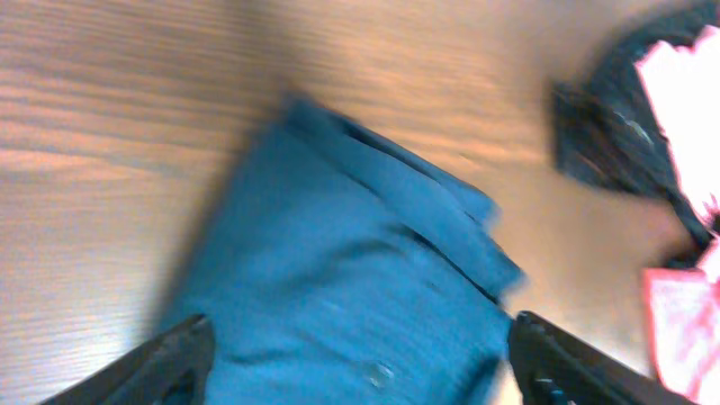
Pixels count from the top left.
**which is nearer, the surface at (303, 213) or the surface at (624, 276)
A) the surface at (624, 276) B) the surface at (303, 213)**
B

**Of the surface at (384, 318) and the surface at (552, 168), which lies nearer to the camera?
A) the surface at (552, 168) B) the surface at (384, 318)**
B

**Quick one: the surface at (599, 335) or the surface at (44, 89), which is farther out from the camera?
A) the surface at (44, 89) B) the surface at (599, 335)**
B

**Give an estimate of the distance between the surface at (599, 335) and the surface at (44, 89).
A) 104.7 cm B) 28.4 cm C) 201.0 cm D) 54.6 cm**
D

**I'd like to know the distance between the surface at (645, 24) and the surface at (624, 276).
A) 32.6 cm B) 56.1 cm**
A

